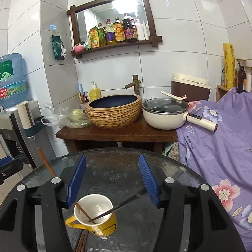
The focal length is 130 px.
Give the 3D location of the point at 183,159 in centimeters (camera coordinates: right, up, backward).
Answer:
(32.2, -18.0, -62.5)

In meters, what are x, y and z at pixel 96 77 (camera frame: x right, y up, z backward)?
(-0.254, 0.427, -1.030)

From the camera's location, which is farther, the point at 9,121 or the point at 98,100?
the point at 98,100

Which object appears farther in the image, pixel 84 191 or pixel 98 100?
pixel 98 100

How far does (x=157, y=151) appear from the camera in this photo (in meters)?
0.722

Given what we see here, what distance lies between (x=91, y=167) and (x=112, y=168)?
0.089 m

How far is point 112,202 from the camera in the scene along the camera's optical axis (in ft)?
1.084

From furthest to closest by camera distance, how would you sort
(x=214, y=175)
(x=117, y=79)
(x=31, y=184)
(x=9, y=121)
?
1. (x=117, y=79)
2. (x=9, y=121)
3. (x=214, y=175)
4. (x=31, y=184)

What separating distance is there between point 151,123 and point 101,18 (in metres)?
0.975

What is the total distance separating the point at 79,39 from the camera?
2.855 ft

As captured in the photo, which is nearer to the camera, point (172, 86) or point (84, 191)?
point (84, 191)

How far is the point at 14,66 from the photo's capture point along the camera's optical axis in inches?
20.46

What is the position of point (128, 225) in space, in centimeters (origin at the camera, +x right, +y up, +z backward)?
(1.6, -26.3, -25.5)

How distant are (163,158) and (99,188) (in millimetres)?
277

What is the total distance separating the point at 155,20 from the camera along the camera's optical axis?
724 millimetres

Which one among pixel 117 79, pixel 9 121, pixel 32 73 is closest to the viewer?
pixel 9 121

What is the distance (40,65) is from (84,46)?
39.4cm

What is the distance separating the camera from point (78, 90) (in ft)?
3.567

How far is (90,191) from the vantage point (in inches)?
14.56

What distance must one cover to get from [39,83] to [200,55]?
128.2 cm

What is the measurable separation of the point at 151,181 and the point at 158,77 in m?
0.995

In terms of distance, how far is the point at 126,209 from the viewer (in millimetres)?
305

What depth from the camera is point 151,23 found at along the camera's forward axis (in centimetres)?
72.2
